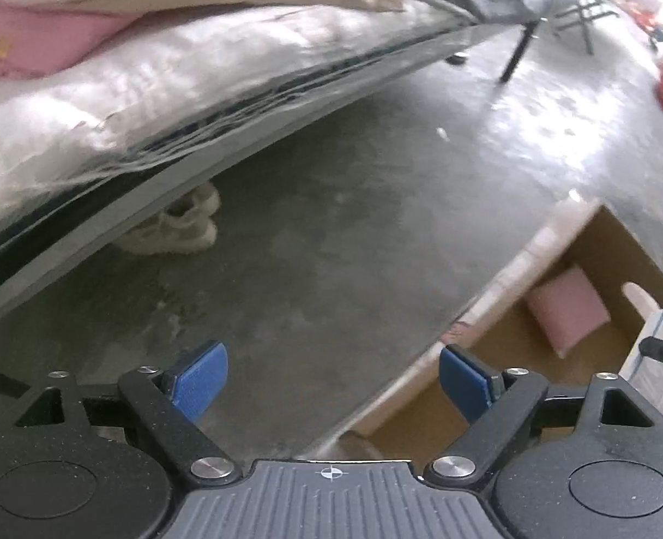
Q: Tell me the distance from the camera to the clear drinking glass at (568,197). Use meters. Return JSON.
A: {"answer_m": null}
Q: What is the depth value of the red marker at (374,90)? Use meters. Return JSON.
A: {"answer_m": null}
Q: Depth estimate for the box at (627,243), please. Use meters. Return JSON.
A: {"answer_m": 0.380}
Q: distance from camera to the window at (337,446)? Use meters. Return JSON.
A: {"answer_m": null}
Q: distance camera the point at (383,23)
Use meters. Return JSON.
A: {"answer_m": 0.492}
Q: Could you estimate how far the point at (136,295) is from the camera? Use meters. Return JSON.
A: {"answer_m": 0.812}
